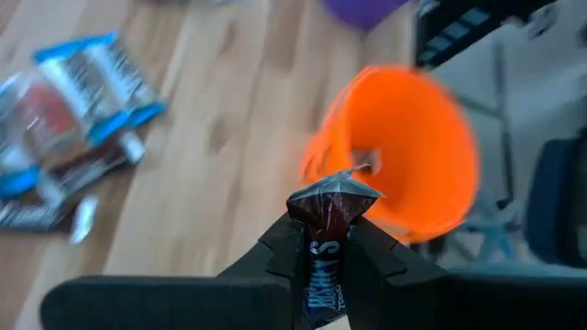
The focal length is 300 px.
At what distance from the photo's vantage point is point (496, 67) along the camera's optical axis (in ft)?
7.206

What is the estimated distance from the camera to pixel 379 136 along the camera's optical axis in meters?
0.340

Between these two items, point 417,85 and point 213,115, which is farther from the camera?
point 213,115

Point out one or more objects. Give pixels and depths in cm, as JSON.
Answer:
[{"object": "dark brown candy bar", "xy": [326, 221], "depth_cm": 8.5}]

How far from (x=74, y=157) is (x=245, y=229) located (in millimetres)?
163

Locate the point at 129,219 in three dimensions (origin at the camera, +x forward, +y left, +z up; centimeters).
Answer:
(26.3, 14.8, -4.6)

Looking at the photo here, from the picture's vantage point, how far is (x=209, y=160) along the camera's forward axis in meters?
0.298

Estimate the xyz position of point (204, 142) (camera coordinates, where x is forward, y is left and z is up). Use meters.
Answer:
(0.300, 0.093, 0.026)

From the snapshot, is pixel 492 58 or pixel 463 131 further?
pixel 492 58

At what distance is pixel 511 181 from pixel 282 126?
2141mm

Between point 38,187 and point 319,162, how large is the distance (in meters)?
0.234

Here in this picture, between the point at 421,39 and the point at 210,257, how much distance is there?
44.7 cm

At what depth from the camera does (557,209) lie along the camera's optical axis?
40.29 inches

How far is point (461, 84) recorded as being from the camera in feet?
6.475

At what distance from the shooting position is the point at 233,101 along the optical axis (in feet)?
1.057

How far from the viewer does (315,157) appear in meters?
0.295

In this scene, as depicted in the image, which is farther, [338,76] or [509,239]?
[509,239]

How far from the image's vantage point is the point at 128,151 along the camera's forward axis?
10.54 inches
